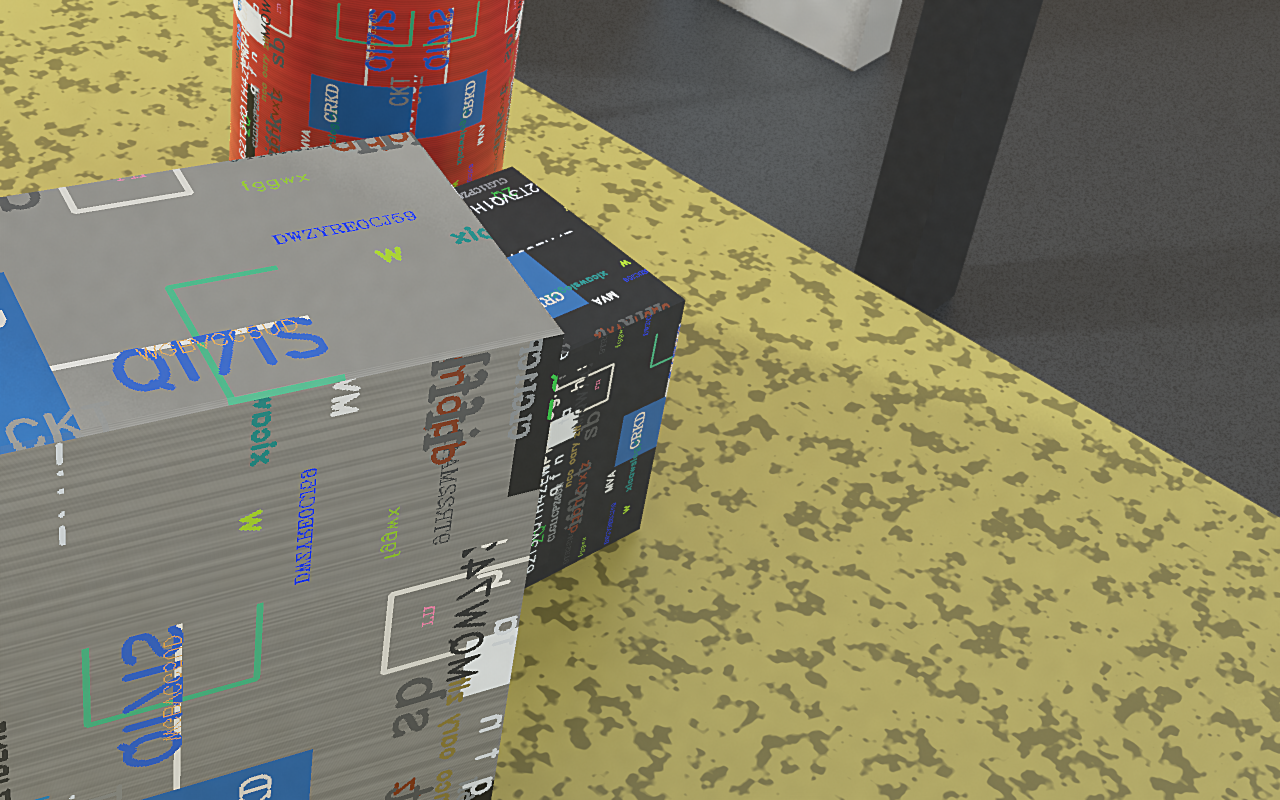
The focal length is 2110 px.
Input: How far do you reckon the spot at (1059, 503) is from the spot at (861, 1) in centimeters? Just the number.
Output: 204.9
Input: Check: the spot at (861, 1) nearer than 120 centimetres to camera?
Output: No
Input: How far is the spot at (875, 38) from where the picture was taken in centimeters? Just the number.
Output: 263.2
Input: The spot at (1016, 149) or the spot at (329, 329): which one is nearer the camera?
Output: spot at (329, 329)
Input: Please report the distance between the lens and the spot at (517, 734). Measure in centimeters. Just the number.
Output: 50.4
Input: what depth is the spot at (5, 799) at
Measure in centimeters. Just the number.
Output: 34.4
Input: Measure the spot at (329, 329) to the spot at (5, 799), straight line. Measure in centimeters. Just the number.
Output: 9.5
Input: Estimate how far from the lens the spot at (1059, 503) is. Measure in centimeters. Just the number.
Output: 60.0
